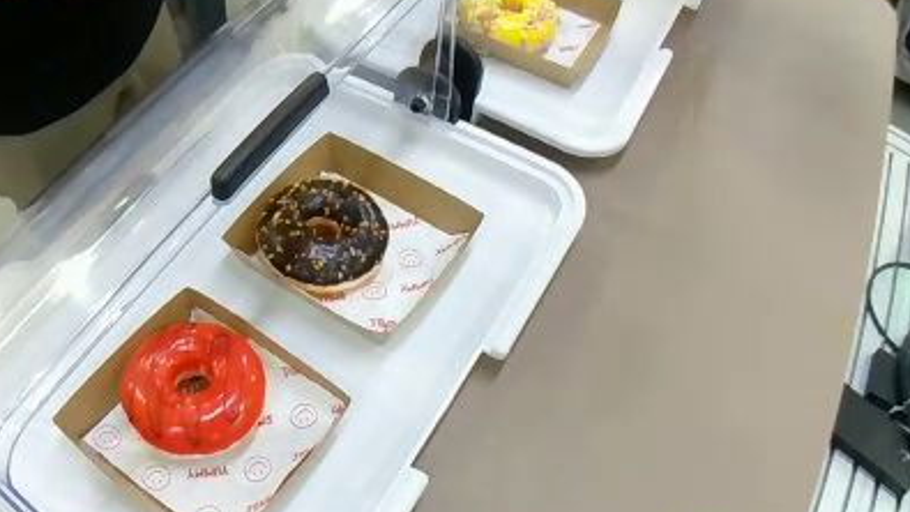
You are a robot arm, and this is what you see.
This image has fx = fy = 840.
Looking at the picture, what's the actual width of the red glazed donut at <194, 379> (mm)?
88 millimetres
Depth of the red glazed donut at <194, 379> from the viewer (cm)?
51.9 centimetres
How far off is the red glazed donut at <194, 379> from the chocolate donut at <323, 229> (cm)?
14.5 centimetres
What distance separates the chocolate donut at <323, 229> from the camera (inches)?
23.1 inches
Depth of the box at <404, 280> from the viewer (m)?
0.592 metres
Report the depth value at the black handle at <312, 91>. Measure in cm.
42.1 centimetres
